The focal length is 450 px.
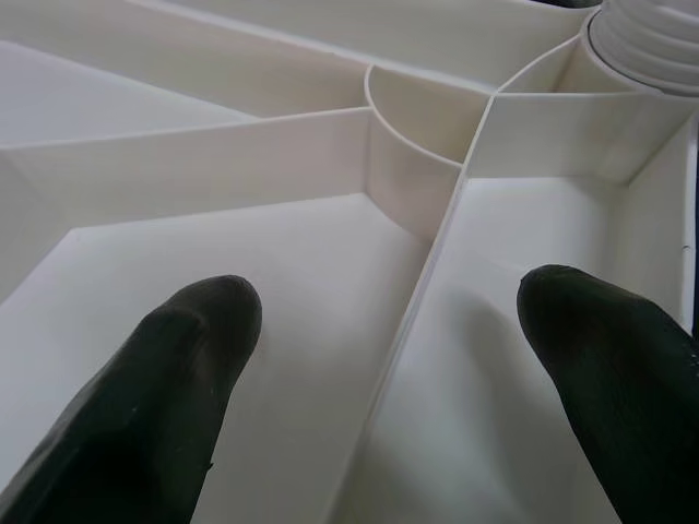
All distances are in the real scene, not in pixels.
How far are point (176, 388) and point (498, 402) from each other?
0.244 ft

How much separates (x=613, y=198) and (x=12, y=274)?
0.659ft

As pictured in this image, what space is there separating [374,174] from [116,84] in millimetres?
142

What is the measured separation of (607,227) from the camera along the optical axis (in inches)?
5.62

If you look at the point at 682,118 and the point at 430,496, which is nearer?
the point at 430,496

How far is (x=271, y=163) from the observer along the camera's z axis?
0.152 metres

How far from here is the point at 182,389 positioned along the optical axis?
0.208ft

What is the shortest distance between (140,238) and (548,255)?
0.136 m

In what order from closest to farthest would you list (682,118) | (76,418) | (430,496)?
(76,418) < (430,496) < (682,118)

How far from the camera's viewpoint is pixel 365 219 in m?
0.152

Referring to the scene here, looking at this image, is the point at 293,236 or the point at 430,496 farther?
the point at 293,236

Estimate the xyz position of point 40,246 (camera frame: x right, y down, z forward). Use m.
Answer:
(-0.106, -0.004, 0.149)

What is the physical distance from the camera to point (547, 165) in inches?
6.16

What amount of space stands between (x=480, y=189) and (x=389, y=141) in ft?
0.120

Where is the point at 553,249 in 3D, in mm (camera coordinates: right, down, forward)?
(61, -3, 135)

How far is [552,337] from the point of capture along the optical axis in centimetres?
8.8

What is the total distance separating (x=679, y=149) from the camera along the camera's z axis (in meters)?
0.130

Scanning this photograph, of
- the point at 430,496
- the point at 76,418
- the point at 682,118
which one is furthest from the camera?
the point at 682,118

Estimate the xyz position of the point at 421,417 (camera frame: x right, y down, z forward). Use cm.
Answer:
(1.6, 3.8, 10.5)

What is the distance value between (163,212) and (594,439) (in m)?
0.145

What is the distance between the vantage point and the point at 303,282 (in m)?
0.141

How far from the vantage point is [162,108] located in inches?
7.82

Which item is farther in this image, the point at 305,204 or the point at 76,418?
the point at 305,204
